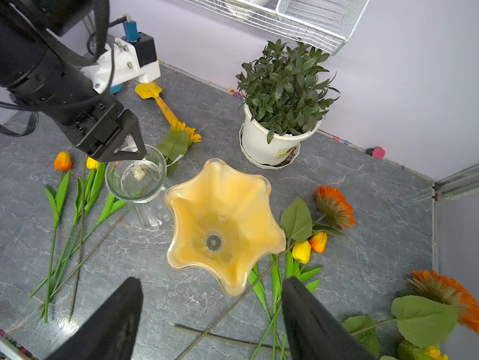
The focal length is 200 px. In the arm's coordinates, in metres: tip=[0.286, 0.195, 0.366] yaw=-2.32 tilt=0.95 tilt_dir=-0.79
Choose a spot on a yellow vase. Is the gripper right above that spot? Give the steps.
Yellow vase: pixel (251, 234)
Going straight down, the gripper lands at: (200, 288)
Gap right in the image ≈ 0.066 m
Gap up in the image ≈ 0.063 m
Image right, in the arm's axes = (cos(yaw), sin(yaw)) = (cos(-2.32), sin(-2.32)) = (-0.681, -0.732)
Image up, in the arm's axes = (-sin(yaw), cos(yaw)) = (0.732, -0.681)
Move = gap right × image right + gap up × image up = 0.066 × (-0.681, -0.732) + 0.063 × (0.732, -0.681) = (0.001, -0.091) m
Target = tip + move = (0.286, 0.195) + (0.001, -0.091) = (0.287, 0.104) m
Length of the move = √(0.001² + (-0.091)²) = 0.091 m
Lined up (within 0.02 m)? 0.091 ≥ 0.02, so no
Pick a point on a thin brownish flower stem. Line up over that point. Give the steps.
Thin brownish flower stem: pixel (259, 280)
Going straight down, the gripper lands at: (200, 288)
Gap right in the image ≈ 0.119 m
Gap up in the image ≈ 0.015 m
Image right, in the arm's axes = (cos(yaw), sin(yaw)) = (cos(-2.32), sin(-2.32)) = (-0.681, -0.732)
Image up, in the arm's axes = (-sin(yaw), cos(yaw)) = (0.732, -0.681)
Move = gap right × image right + gap up × image up = 0.119 × (-0.681, -0.732) + 0.015 × (0.732, -0.681) = (-0.070, -0.097) m
Target = tip + move = (0.286, 0.195) + (-0.070, -0.097) = (0.216, 0.098) m
Length of the move = √((-0.070)² + (-0.097)²) = 0.120 m
Lined up to begin with (within 0.02 m)? 0.120 ≥ 0.02, so no
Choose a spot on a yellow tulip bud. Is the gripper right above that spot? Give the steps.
Yellow tulip bud: pixel (301, 250)
Going straight down, the gripper lands at: (200, 288)
Gap right in the image ≈ 0.209 m
Gap up in the image ≈ 0.069 m
Image right, in the arm's axes = (cos(yaw), sin(yaw)) = (cos(-2.32), sin(-2.32)) = (-0.681, -0.732)
Image up, in the arm's axes = (-sin(yaw), cos(yaw)) = (0.732, -0.681)
Move = gap right × image right + gap up × image up = 0.209 × (-0.681, -0.732) + 0.069 × (0.732, -0.681) = (-0.092, -0.200) m
Target = tip + move = (0.286, 0.195) + (-0.092, -0.200) = (0.194, -0.005) m
Length of the move = √((-0.092)² + (-0.200)²) = 0.220 m
Lined up (within 0.02 m)? 0.220 ≥ 0.02, so no
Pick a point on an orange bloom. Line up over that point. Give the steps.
Orange bloom: pixel (331, 204)
Going straight down, the gripper lands at: (200, 288)
Gap right in the image ≈ 0.279 m
Gap up in the image ≈ 0.155 m
Image right, in the arm's axes = (cos(yaw), sin(yaw)) = (cos(-2.32), sin(-2.32)) = (-0.681, -0.732)
Image up, in the arm's axes = (-sin(yaw), cos(yaw)) = (0.732, -0.681)
Move = gap right × image right + gap up × image up = 0.279 × (-0.681, -0.732) + 0.155 × (0.732, -0.681) = (-0.077, -0.310) m
Target = tip + move = (0.286, 0.195) + (-0.077, -0.310) = (0.209, -0.115) m
Length of the move = √((-0.077)² + (-0.310)²) = 0.319 m
Lined up to begin with (within 0.02 m)? 0.319 ≥ 0.02, so no
